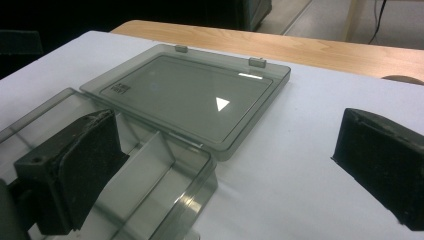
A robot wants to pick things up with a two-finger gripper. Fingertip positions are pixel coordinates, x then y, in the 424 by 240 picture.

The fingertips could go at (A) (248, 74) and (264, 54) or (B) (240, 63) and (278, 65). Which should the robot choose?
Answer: A

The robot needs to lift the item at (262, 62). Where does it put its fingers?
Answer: [[251, 71], [262, 56]]

